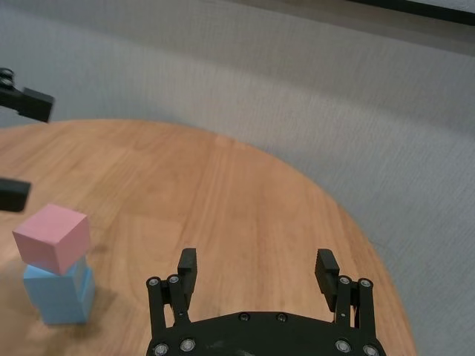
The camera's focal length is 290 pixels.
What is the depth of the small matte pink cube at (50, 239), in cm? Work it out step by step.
Real span ≈ 4.1 cm
Edges: (41, 268), (61, 206)
Apparent span = √((61 − 41)² + (268 − 206)²) = 65 px
Distance = focal length × real span ÷ apparent span = 290 × 4.1 ÷ 65 = 18.3 cm
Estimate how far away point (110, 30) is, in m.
0.51
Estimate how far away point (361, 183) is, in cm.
48.6
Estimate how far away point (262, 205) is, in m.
0.38
